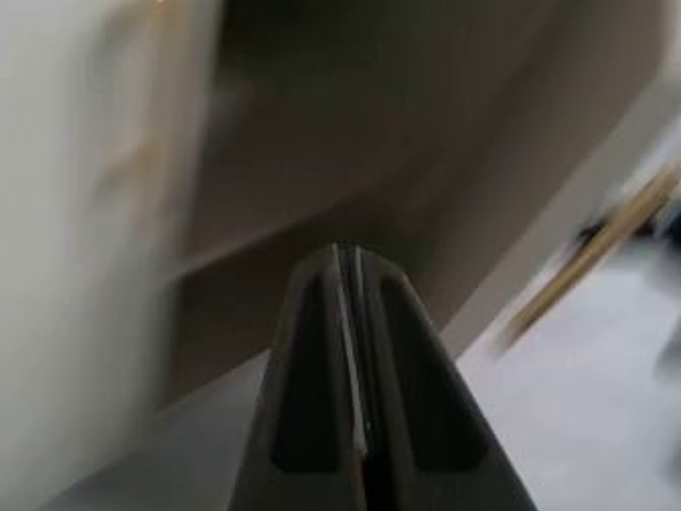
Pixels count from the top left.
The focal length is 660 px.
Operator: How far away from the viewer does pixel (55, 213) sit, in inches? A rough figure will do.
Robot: Approximately 11 inches.
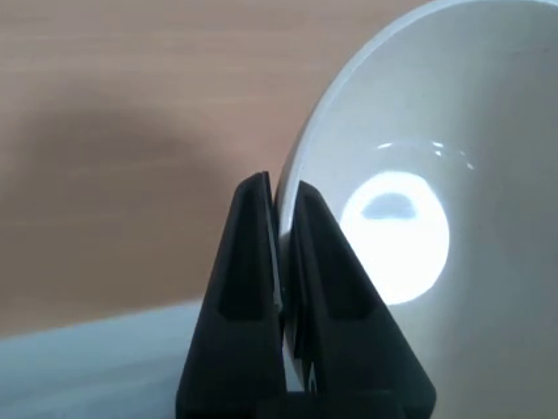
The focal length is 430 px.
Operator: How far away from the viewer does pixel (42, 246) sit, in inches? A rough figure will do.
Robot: Approximately 8 inches.
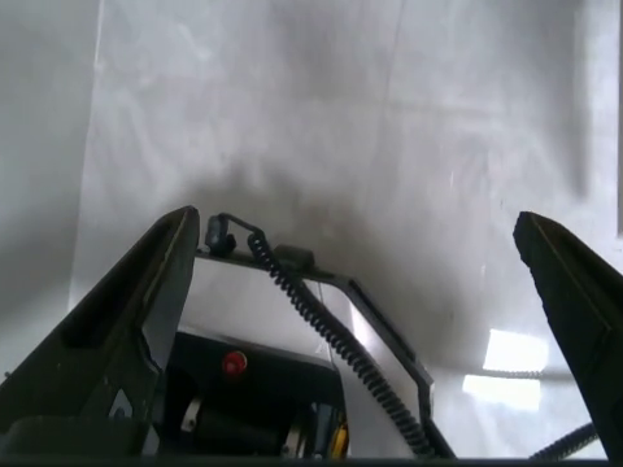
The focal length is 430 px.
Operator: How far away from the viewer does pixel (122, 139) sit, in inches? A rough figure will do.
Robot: Approximately 32 inches.
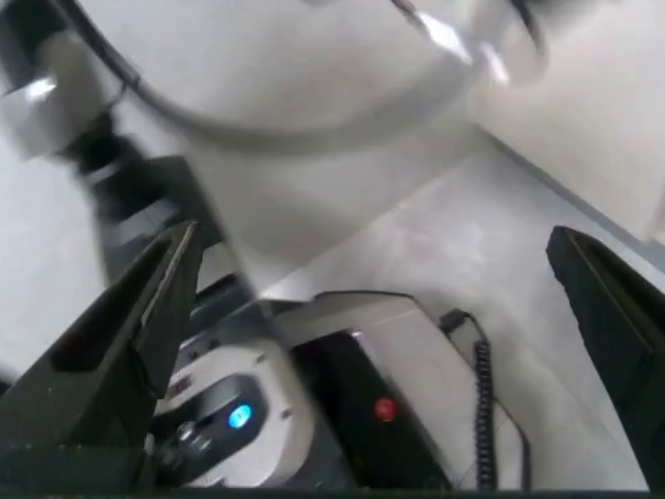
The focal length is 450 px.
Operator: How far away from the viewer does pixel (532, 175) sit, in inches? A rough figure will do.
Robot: Approximately 37 inches.
